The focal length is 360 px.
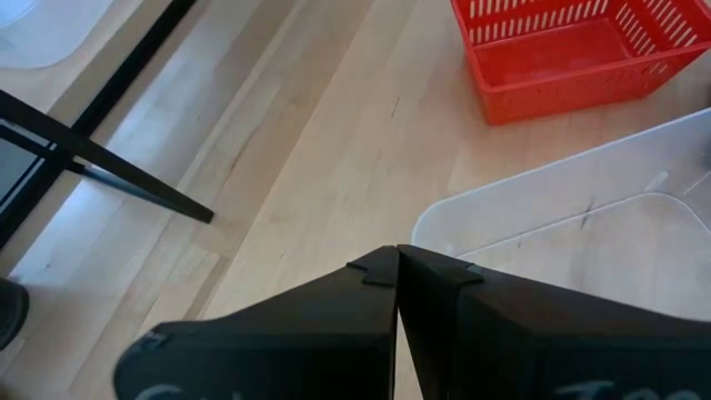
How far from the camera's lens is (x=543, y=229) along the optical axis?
0.817 feet

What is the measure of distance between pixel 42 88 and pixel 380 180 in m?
0.21

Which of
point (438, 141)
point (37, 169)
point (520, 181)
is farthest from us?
point (37, 169)

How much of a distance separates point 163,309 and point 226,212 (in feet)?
0.28

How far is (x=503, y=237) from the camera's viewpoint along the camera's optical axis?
246 mm

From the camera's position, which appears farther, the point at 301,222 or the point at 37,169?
the point at 37,169

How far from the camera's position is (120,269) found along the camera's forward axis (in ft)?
0.97

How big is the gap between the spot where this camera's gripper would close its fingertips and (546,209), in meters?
0.17

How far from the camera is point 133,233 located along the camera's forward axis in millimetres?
308

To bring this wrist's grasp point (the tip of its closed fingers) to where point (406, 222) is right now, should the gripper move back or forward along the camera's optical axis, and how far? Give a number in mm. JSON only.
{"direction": "forward", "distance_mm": 159}

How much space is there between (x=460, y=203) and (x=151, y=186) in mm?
206

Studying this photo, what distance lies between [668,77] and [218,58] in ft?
1.33

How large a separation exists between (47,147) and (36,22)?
0.760 ft

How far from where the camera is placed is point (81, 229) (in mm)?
321

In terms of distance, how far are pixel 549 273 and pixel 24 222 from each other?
0.45 meters

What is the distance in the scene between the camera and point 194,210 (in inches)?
11.31

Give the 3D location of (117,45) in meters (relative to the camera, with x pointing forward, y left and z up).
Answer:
(0.197, 0.134, 0.088)

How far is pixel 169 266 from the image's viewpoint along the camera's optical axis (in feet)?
0.94

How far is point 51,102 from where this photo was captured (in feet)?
0.58

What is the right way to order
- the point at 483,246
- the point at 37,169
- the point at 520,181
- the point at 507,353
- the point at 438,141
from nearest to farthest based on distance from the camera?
the point at 507,353 < the point at 520,181 < the point at 483,246 < the point at 438,141 < the point at 37,169

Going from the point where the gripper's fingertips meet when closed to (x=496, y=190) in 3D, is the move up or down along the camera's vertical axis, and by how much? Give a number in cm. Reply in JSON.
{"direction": "up", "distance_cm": 2.7}

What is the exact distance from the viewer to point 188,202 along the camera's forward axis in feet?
0.92

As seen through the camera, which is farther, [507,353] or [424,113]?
[424,113]

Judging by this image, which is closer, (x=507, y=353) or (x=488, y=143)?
(x=507, y=353)

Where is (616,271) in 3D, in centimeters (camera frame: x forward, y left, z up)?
(22.8, -16.5, -4.3)

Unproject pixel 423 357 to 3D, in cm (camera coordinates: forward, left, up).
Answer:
(7.3, -1.3, -3.1)

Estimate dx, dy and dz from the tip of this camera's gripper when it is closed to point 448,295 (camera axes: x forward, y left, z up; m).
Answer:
(-0.046, -0.006, 0.003)
